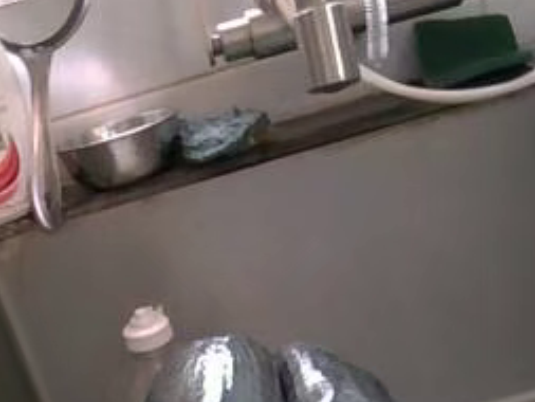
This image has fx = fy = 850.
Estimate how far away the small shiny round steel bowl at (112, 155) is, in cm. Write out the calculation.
Real size ≈ 7.5 cm
Opposite edges: (70, 170), (178, 134)
Apparent size = sqrt((178 - 70)^2 + (170 - 134)^2) = 114 px
Depth = focal length * real size / apparent size = 850 * 7.5 / 114 = 55.9 cm
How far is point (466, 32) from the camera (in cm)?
57.1
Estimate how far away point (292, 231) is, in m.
0.57
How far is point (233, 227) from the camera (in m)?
0.56
